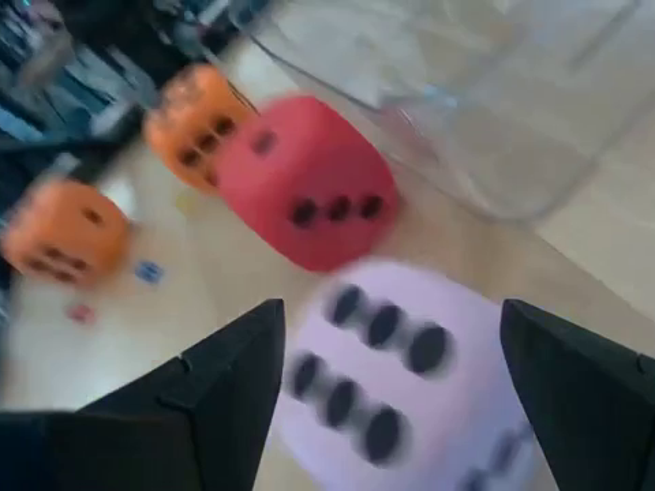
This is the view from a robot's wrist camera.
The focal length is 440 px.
Seen from the wrist camera, the pink die at (393,368) sits off the gripper axis vertically, at 31 millimetres down.
The pink die at (393,368) is at a depth of 141 millimetres.
